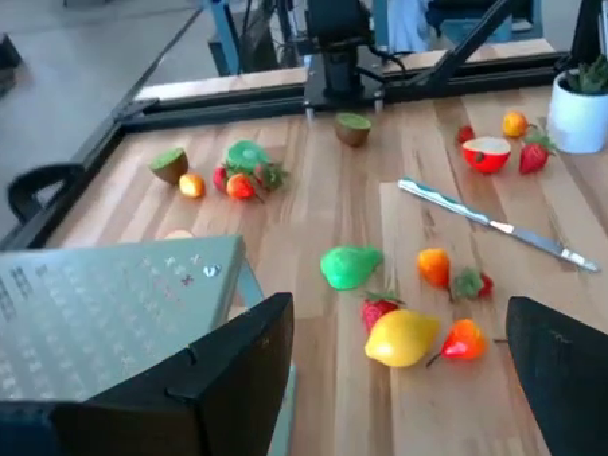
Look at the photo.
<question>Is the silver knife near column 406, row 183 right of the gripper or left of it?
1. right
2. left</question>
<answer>1. right</answer>
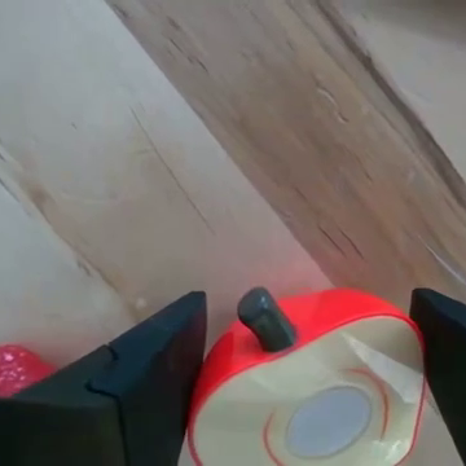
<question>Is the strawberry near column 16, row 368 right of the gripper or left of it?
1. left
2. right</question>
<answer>1. left</answer>
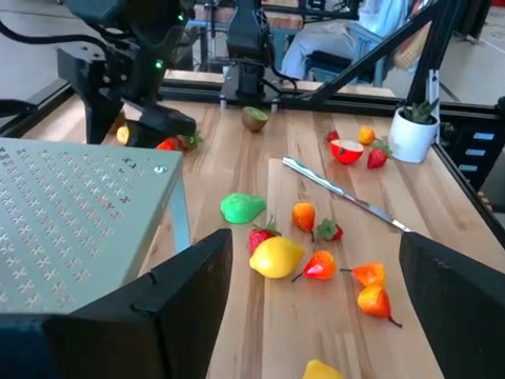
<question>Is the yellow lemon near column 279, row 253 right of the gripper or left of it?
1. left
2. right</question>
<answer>1. left</answer>
